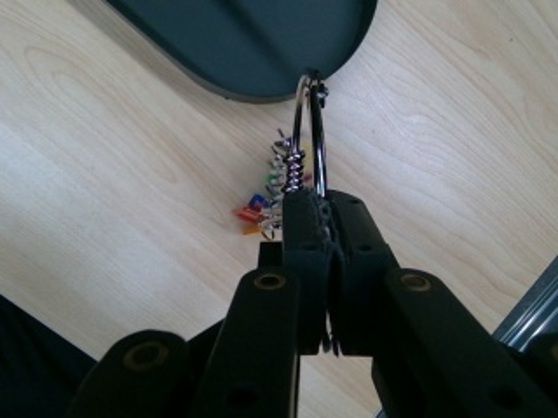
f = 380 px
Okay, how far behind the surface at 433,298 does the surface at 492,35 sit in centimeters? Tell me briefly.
22.0 cm behind.

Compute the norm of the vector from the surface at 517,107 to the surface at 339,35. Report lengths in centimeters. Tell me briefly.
Around 15.5 cm, point to point.

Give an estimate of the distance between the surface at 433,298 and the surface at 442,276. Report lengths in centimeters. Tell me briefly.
Straight line: 26.0 cm.

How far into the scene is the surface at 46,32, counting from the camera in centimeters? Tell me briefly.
About 24.8 cm.

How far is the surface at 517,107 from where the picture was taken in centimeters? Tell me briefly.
The depth is 29.6 cm.

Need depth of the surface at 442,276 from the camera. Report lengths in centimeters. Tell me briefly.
About 30.2 cm from the camera.

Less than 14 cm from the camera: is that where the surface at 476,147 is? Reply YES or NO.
NO

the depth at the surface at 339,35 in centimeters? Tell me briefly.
The camera is 26.9 cm from the surface at 339,35.

